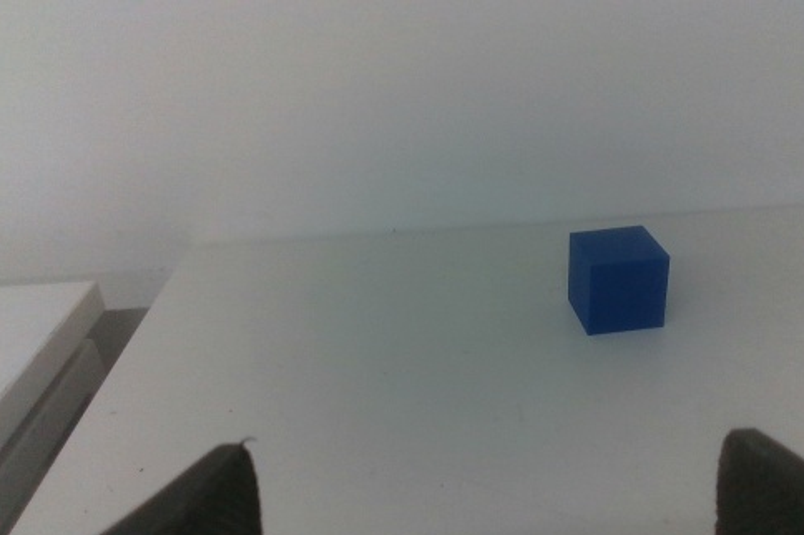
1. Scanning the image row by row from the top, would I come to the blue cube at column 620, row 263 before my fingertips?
yes
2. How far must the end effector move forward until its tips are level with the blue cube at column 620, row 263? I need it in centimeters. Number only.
32.8
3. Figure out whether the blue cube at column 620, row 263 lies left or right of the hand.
right
